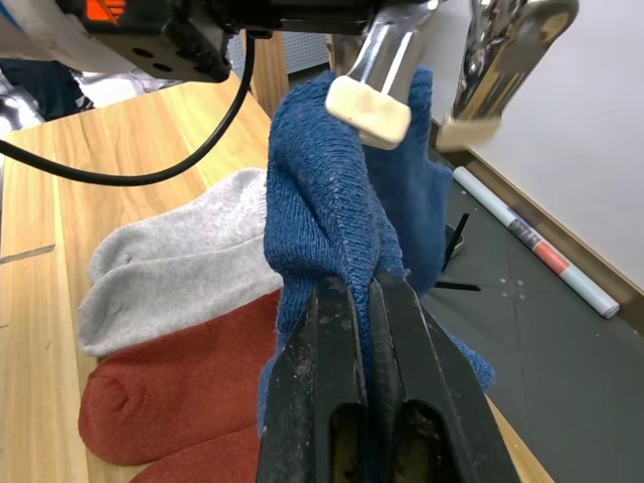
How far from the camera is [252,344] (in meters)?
0.296

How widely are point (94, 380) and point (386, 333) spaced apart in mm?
278

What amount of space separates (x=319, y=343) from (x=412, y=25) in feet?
0.323

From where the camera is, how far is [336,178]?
0.322 ft

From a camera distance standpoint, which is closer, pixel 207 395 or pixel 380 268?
pixel 380 268

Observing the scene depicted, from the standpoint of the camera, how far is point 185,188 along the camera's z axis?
0.425m

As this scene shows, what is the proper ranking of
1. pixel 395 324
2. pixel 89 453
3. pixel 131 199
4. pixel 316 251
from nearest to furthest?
1. pixel 395 324
2. pixel 316 251
3. pixel 89 453
4. pixel 131 199

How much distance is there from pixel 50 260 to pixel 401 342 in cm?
40.1

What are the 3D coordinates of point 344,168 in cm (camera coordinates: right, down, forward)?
(0.6, -1.8, 9.9)

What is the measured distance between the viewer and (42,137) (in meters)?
0.511

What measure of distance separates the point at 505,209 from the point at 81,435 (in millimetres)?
1215

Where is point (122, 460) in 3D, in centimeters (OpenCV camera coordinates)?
(-12.5, 13.9, 24.4)

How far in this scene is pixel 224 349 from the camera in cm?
29.5

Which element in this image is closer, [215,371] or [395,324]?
[395,324]

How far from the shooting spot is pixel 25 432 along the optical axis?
266 mm

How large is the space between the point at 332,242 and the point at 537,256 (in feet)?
4.017

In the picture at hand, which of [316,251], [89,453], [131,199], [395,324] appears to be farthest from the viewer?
[131,199]

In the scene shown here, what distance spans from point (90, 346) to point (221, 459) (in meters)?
0.132

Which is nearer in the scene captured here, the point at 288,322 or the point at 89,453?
the point at 288,322

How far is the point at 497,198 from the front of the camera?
124.1 cm

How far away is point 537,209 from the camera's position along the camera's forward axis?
3.757ft

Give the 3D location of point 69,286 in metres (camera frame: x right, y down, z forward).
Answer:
(-0.225, 0.042, 0.348)

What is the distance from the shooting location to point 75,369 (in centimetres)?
29.4
